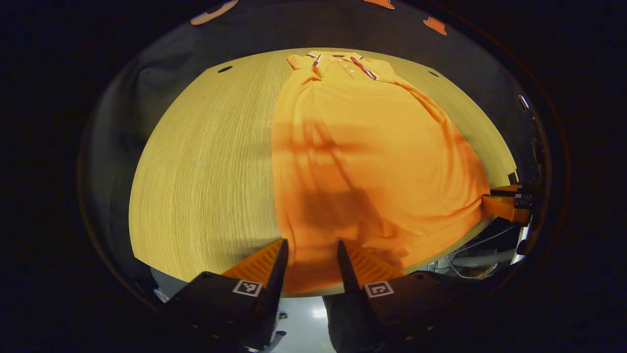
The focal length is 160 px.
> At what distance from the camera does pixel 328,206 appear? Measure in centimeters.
15.7 centimeters.
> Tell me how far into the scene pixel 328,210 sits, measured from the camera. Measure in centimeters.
15.5 centimeters.
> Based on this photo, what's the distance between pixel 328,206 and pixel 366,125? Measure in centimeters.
14.1 centimeters.
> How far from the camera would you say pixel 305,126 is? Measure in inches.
8.0 inches.
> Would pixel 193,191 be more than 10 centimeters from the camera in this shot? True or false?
True.
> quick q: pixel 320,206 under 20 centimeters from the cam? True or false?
True.
